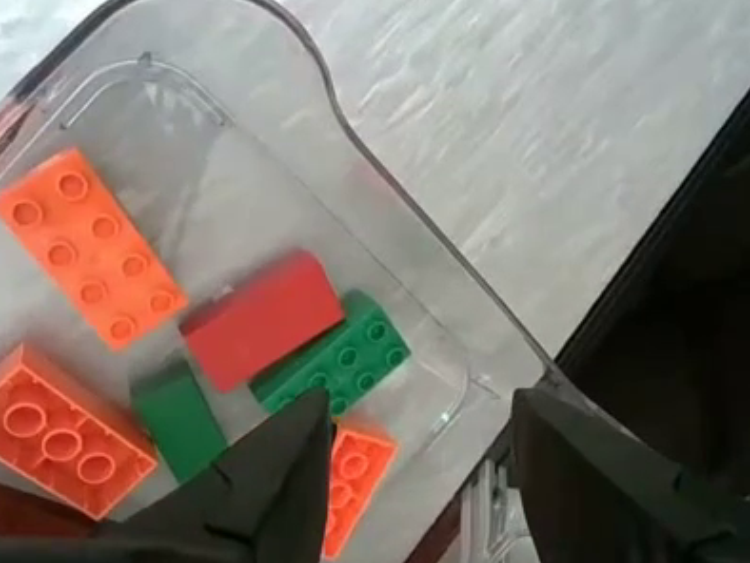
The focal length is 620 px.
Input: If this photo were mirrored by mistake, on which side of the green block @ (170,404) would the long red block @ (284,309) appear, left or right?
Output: left
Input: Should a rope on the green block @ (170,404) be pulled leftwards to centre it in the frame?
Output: no
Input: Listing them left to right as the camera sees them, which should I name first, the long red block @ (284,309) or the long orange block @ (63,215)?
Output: the long orange block
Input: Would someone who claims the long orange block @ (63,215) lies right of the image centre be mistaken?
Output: yes
